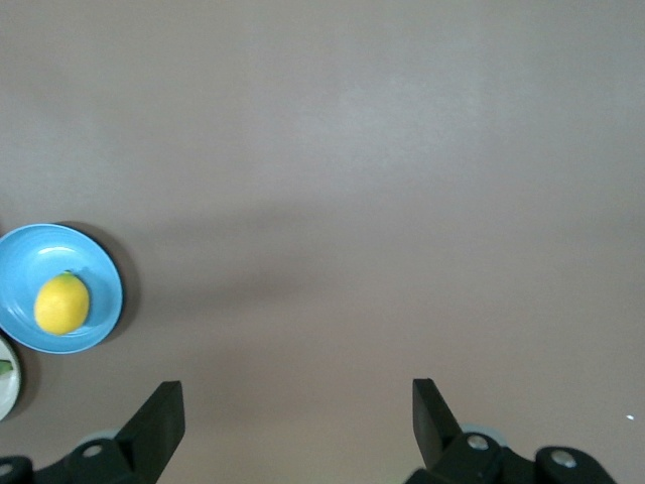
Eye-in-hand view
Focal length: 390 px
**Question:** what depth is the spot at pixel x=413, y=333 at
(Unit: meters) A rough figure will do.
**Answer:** Roughly 0.61 m from the viewpoint.

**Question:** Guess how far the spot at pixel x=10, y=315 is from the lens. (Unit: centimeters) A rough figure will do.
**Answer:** Estimated at 58 cm.

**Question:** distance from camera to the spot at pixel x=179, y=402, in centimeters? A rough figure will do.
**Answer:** Approximately 15 cm.

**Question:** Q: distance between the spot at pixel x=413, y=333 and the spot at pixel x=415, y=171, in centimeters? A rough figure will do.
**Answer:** Just about 25 cm.

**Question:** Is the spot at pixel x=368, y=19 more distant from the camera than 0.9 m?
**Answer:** no

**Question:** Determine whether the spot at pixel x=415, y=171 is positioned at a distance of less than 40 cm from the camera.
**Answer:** no

